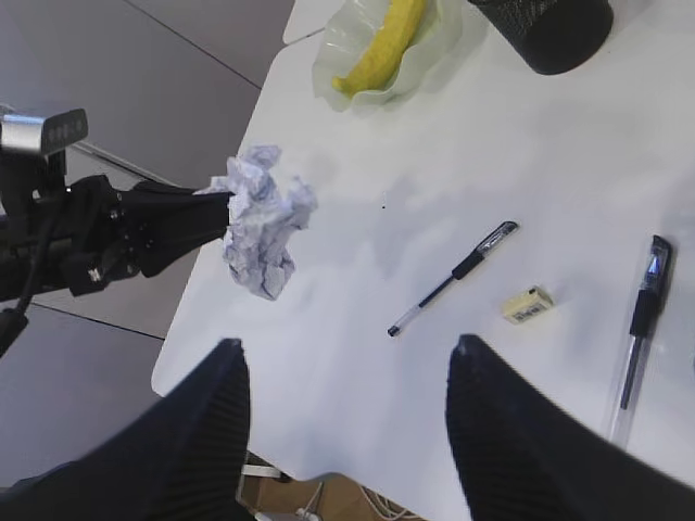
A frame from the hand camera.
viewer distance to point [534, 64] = 47.6 cm.
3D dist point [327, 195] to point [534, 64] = 28.7 cm.
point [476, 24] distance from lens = 58.0 cm.
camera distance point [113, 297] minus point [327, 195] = 68.4 cm.
